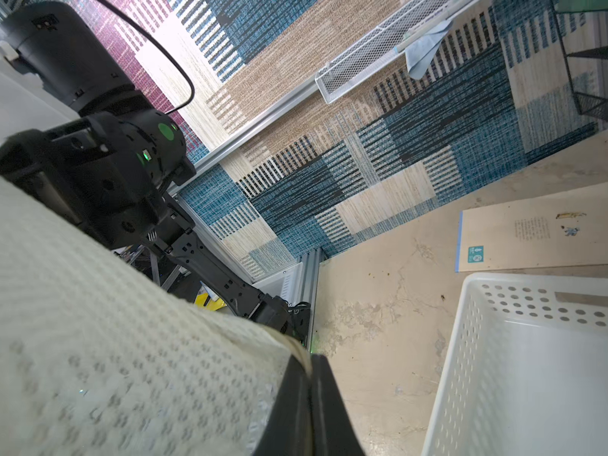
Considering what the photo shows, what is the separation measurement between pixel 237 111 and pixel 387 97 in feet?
1.179

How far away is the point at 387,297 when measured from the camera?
537mm

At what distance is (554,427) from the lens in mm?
276

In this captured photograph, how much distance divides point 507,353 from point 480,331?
0.039 metres

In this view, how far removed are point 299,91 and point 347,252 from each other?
409mm

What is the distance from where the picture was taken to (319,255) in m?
0.809

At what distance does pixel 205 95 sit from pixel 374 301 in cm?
59.9

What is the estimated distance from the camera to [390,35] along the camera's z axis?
48.3 centimetres

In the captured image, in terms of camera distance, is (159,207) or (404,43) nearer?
(159,207)

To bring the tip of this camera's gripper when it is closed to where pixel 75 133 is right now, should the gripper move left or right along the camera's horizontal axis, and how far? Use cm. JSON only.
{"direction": "left", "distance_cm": 11.7}

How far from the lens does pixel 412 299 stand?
499 mm

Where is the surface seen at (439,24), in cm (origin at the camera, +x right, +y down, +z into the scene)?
(22.7, -31.7, 42.0)

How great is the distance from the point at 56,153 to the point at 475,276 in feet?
1.466

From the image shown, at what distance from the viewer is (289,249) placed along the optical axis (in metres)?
0.857

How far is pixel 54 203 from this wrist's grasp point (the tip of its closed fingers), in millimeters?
139

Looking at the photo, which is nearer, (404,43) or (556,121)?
(404,43)

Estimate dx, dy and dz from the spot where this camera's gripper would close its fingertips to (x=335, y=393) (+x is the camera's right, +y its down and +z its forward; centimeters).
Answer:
(0.6, -0.8, -2.5)

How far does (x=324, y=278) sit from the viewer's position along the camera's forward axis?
71.2 cm

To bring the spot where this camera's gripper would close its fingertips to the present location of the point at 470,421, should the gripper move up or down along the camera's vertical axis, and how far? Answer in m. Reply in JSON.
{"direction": "down", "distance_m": 0.175}

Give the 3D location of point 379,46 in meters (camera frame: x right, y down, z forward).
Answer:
(0.146, -0.328, 0.493)

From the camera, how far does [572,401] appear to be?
0.919ft

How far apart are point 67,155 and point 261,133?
569 millimetres

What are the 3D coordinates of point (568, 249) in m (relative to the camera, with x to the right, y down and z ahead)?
(0.409, 0.031, 0.387)

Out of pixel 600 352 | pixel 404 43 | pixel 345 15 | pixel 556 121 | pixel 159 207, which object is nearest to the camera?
pixel 159 207

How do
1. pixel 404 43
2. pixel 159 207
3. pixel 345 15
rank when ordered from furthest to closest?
pixel 345 15
pixel 404 43
pixel 159 207

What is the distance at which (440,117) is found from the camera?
1.922ft

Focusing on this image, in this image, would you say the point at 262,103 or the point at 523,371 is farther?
the point at 262,103
